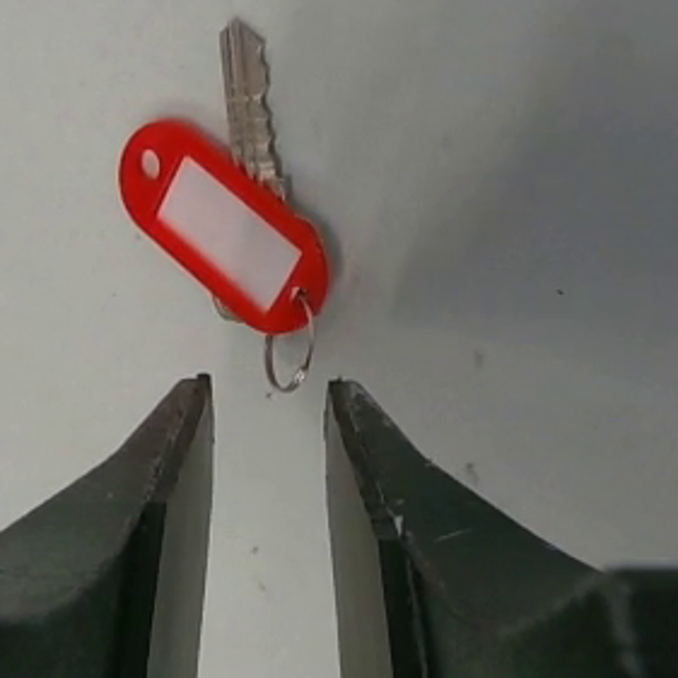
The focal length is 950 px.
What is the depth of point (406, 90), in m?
0.155
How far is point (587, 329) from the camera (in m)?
0.150
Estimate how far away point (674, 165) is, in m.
0.139
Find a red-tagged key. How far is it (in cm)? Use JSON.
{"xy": [199, 203], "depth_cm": 17.3}
